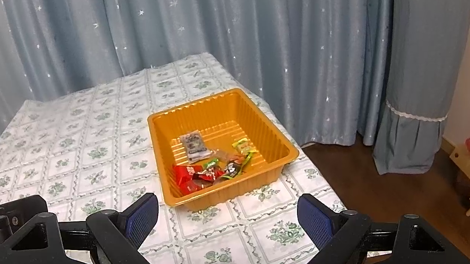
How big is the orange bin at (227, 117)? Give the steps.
True size ~ 21.5 cm
Edge pixels: (157, 168), (278, 129)
Size in pixels = sqrt((278 - 157)**2 + (168 - 129)**2) = 127 px
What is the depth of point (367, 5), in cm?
114.3
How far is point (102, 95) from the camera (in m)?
0.880
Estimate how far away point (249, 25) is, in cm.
111.6
